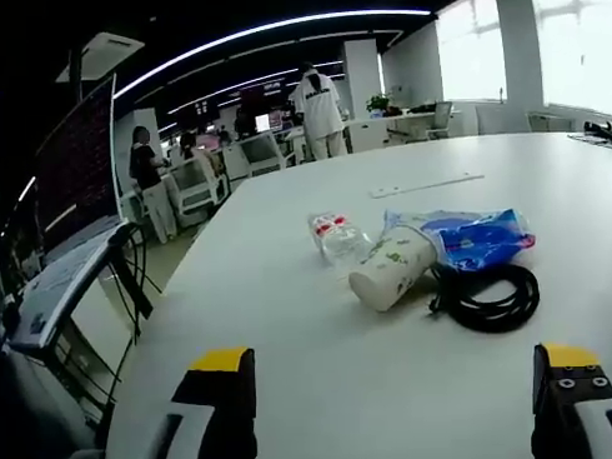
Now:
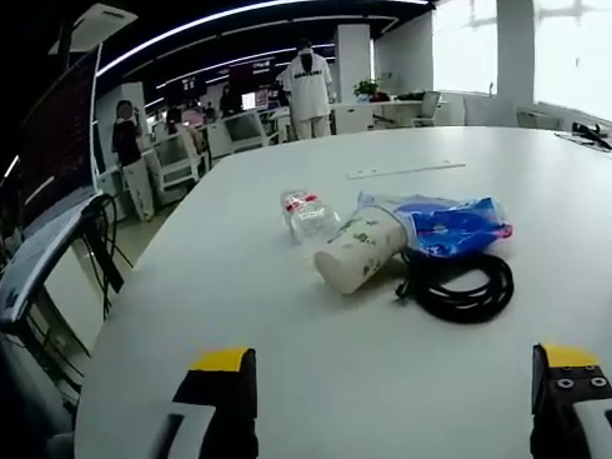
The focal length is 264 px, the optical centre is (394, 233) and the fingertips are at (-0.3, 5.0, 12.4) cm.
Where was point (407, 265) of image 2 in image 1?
[438, 280]
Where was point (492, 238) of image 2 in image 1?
[516, 249]
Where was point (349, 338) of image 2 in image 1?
[385, 353]
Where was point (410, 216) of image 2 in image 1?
[438, 234]
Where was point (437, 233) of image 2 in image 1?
[464, 247]
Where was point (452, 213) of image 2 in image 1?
[477, 227]
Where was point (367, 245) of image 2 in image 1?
[400, 264]
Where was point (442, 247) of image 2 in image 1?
[470, 260]
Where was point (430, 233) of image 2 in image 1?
[458, 248]
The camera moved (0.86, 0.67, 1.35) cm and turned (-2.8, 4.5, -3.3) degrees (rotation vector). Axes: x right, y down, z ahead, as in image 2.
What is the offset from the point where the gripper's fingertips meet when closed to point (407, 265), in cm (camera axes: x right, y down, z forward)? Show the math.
Match in image 1: (438, 280)
Lens distortion: small
Without the rotation = (438, 280) rotated by (2.8, -4.5, 3.3) degrees = (414, 268)
Disparity in x = 414 − 407 = 7 px, too small to triangulate
Depth by eye ≈ 27.9 cm
Right of the camera ≈ 1.5 cm
Down from the camera ≈ 3.5 cm
Offset = (right, down, depth) − fingertips = (1.5, 3.5, 27.9) − (-0.3, 5.0, 12.4) = (1.8, -1.5, 15.5) cm
Would closing now pinch that exact spot? no
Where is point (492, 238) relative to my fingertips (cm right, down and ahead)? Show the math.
Match in image 1: (516, 249)
Lens distortion: small
Without the rotation = (516, 249) rotated by (2.8, -4.5, 3.3) degrees = (491, 242)
Disparity in y = 242 − 238 = 4 px, too small to triangulate
Depth by eye ≈ 29.4 cm
Right of the camera ≈ 11.6 cm
Down from the camera ≈ 0.6 cm
Offset = (right, down, depth) − fingertips = (11.6, 0.6, 29.4) − (-0.3, 5.0, 12.4) = (11.9, -4.4, 17.0) cm
Would closing now pinch that exact spot? no
